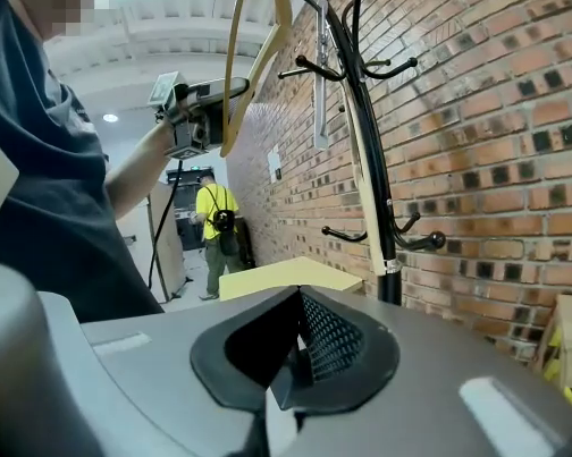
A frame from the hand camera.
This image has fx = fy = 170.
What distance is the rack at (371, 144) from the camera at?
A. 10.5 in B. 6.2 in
A

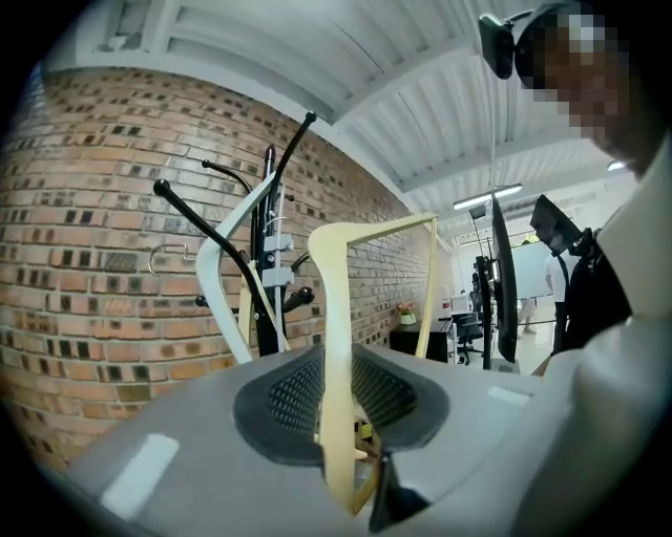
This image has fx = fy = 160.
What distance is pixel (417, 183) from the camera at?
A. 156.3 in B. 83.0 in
B

